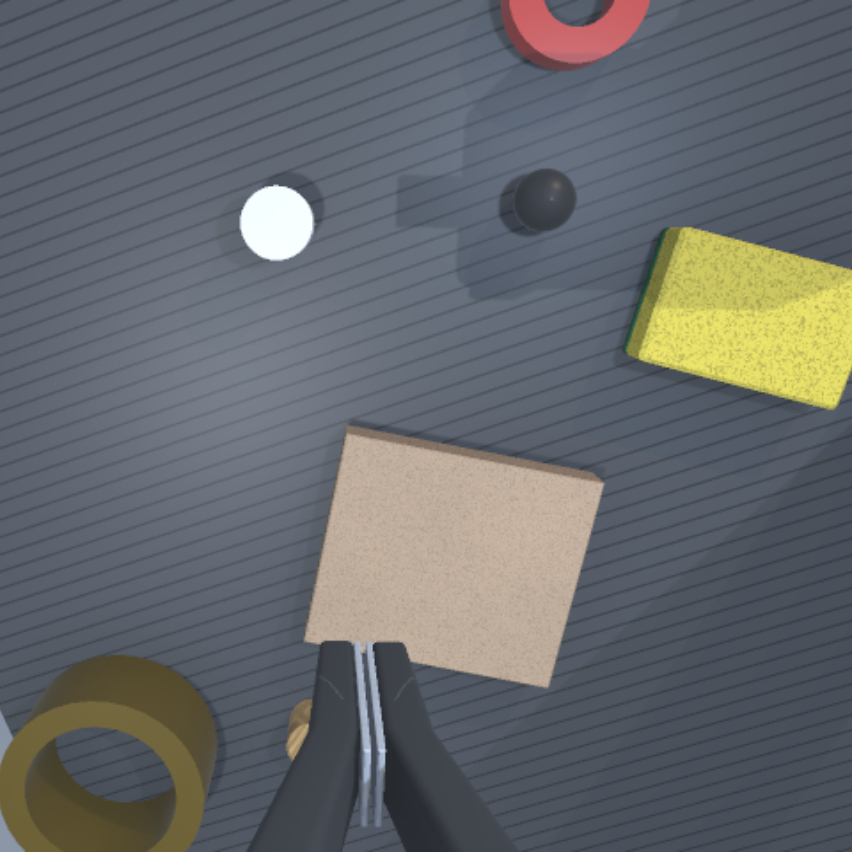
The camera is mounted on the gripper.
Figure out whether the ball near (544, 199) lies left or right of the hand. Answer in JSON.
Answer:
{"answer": "right"}
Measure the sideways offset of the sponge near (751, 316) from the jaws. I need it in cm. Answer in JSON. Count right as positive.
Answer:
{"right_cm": 18.8}
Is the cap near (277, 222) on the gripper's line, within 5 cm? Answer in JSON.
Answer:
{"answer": false}
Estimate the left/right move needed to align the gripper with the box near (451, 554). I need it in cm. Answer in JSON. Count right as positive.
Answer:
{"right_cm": 5.8}
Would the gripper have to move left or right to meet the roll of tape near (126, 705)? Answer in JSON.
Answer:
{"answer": "left"}
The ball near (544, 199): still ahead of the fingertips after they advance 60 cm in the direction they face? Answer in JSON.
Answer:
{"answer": false}
